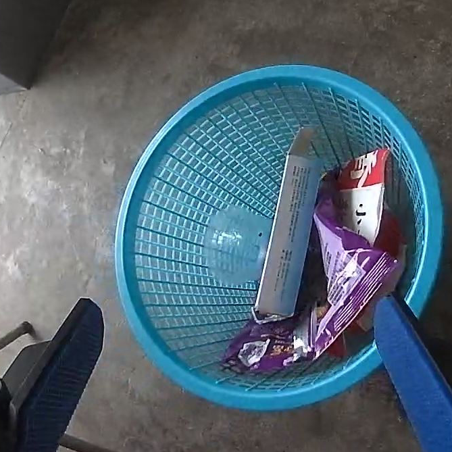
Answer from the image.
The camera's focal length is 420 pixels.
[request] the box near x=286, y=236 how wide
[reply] I'd put it at 3.2 cm.
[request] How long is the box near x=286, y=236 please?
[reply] It measures roughly 15.9 cm.
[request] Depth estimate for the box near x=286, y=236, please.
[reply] It's roughly 31.4 cm from the lens.
